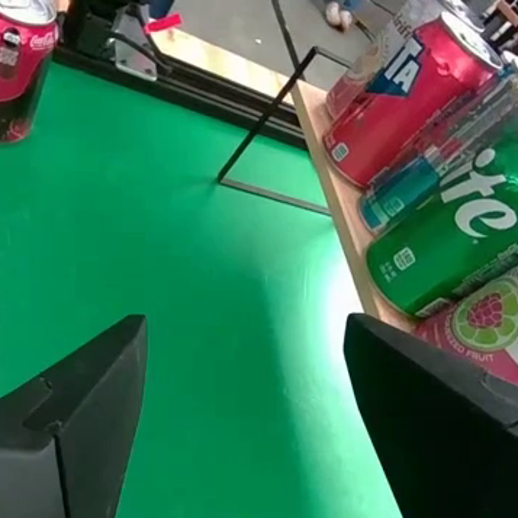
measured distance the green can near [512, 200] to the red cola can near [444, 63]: 12.1cm
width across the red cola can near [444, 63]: 4.9cm
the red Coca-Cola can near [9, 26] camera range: 32.6cm
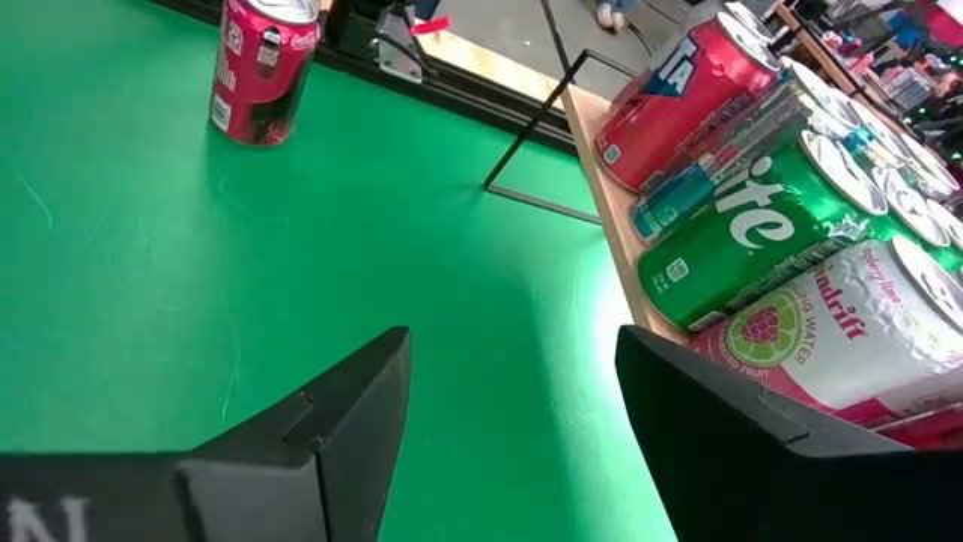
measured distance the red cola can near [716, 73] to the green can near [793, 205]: 11.8cm
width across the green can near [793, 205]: 6.2cm
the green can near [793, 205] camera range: 23.3cm
